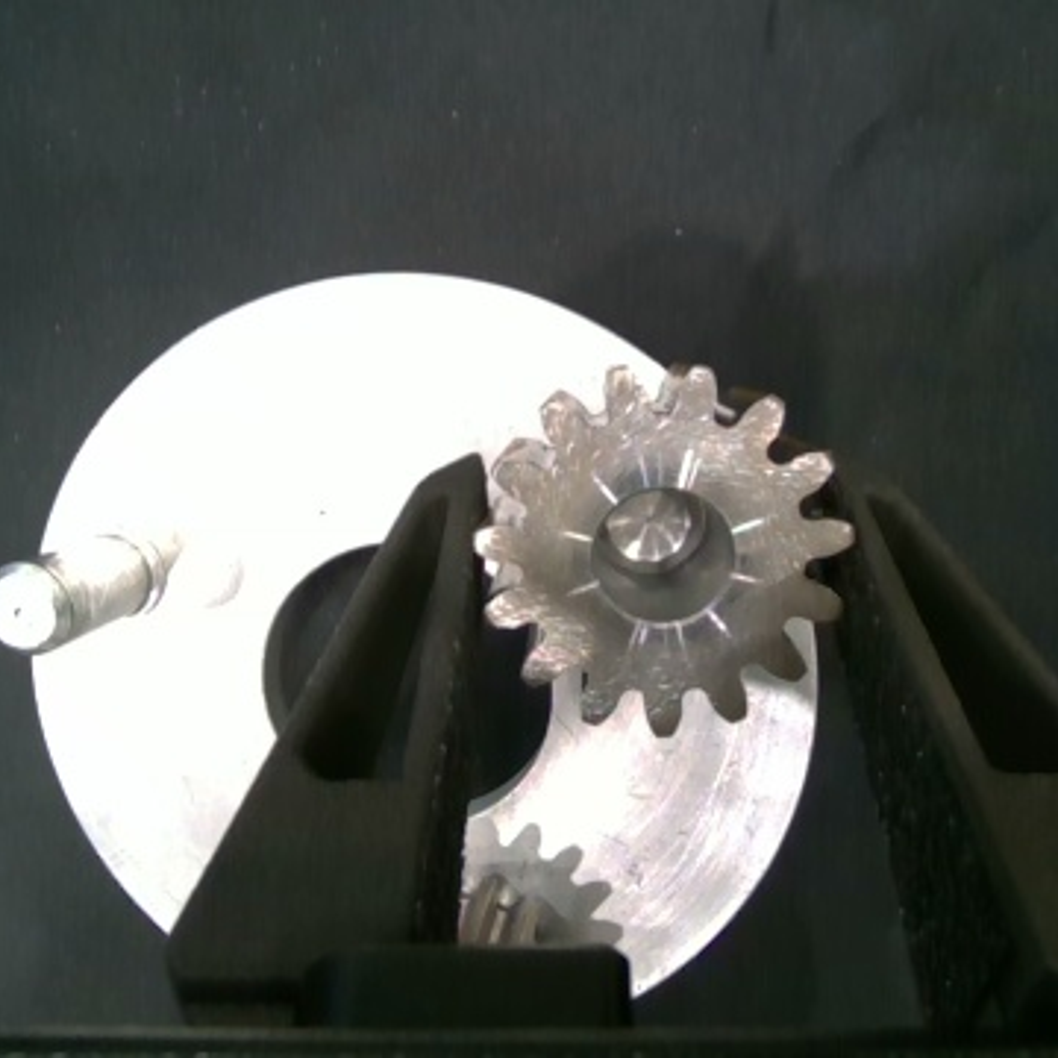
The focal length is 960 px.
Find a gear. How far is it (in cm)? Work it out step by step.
Location: (648, 545)
Endpoints: (638, 691), (692, 369)
Span in the image = √((692 - 638)² + (691 - 369)²) = 326 px
Physical span ≈ 3.6 cm
Distance = focal length × physical span / span in the image = 960 × 3.6 / 326 = 10.6 cm
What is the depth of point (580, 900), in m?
0.167
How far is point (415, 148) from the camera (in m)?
0.155
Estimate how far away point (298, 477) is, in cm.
15.9
